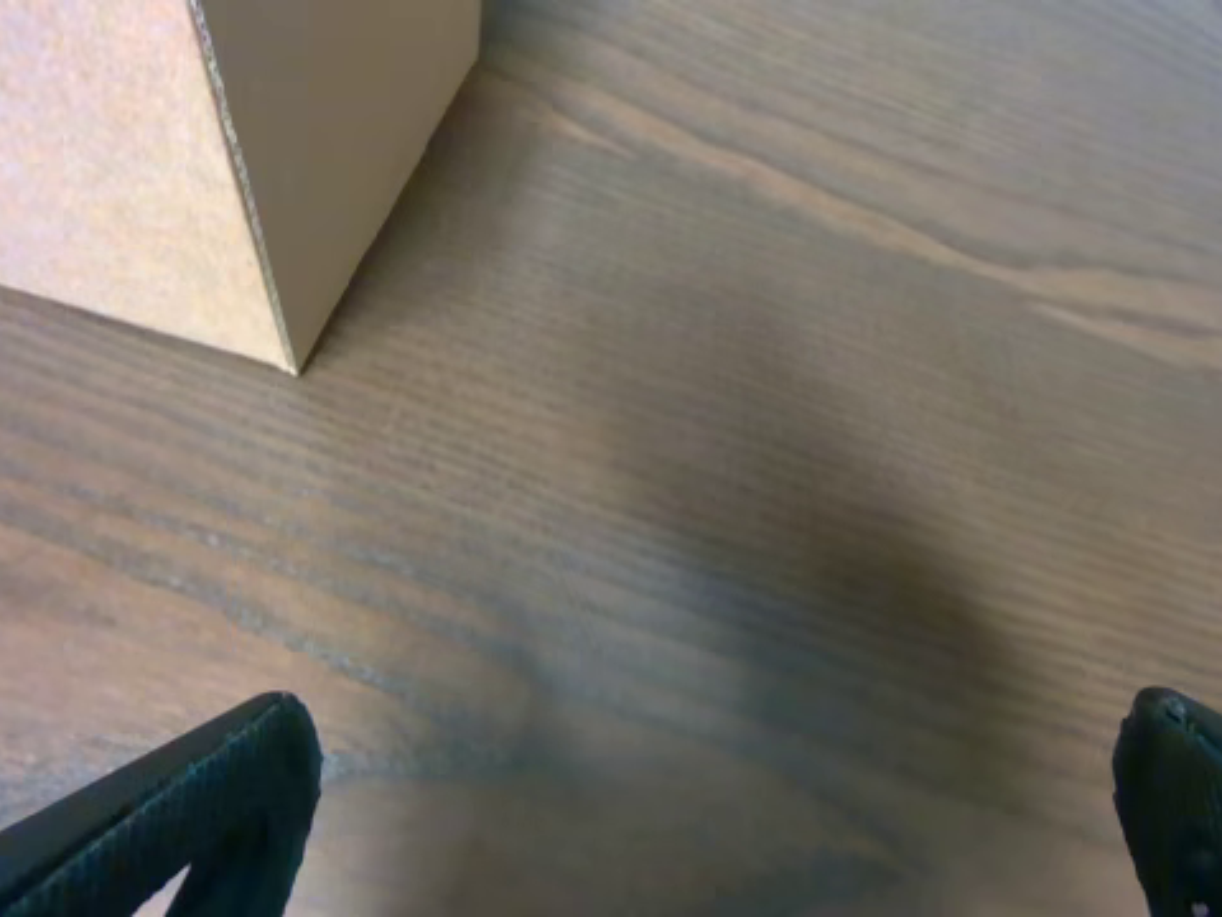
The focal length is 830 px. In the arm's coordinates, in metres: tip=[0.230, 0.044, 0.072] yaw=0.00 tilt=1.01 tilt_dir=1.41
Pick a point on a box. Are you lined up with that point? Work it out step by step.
Box: pixel (164, 149)
Where the gripper would land if lowered straight down: (603, 847)
Offset right in the picture ≈ -0.094 m
Offset up in the picture ≈ 0.099 m
Picture right, in the arm's axes = (cos(yaw), sin(yaw)) = (cos(0.00), sin(0.00)) = (1.000, 0.000)
Picture up, in the arm's axes = (-sin(yaw), cos(yaw)) = (0.000, 1.000)
Move = offset right × picture right + offset up × picture up = -0.094 × (1.000, 0.000) + 0.099 × (0.000, 1.000) = (-0.094, 0.099) m
Target = tip + move = (0.230, 0.044) + (-0.094, 0.099) = (0.136, 0.143) m
Length of the move = √((-0.094)² + 0.099²) = 0.137 m
Lined up (within 0.02 m)? 0.137 ≥ 0.02, so no
